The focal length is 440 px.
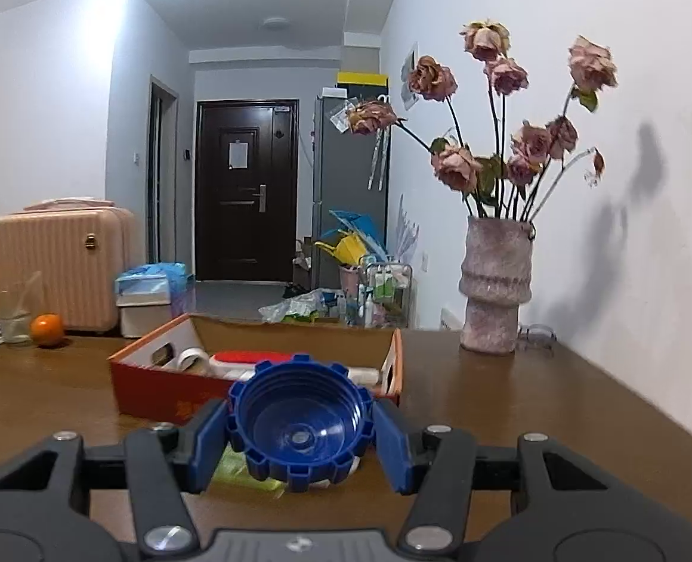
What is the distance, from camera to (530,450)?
0.08m

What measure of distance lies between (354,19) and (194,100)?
228.2 cm

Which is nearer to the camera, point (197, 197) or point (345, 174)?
point (345, 174)

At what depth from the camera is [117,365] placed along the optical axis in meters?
0.45

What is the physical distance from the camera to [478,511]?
34.0 centimetres

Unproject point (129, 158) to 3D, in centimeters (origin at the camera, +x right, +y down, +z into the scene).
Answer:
(-164.9, -97.3, 306.1)

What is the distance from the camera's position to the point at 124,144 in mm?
2938

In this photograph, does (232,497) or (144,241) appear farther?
(144,241)

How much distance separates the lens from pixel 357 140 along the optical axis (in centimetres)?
321.4

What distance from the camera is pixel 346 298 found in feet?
9.91

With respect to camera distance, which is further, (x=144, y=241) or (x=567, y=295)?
(x=144, y=241)

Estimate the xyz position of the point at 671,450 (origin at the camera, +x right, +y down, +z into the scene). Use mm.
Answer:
(410, 198, 410)

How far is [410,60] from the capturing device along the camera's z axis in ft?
7.70

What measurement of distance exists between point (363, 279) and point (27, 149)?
2594mm

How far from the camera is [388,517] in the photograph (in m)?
0.33

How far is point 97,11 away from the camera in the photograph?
243.2cm

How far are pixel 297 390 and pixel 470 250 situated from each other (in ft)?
2.21

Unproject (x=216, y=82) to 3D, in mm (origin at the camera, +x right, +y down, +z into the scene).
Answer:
(-1446, -2332, 4645)

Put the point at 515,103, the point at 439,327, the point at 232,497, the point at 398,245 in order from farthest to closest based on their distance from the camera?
the point at 398,245 > the point at 439,327 > the point at 515,103 > the point at 232,497

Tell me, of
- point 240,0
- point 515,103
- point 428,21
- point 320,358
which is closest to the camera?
point 320,358

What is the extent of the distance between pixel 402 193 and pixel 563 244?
6.290 ft

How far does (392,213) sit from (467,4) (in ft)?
5.77

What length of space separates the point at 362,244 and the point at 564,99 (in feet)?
6.98
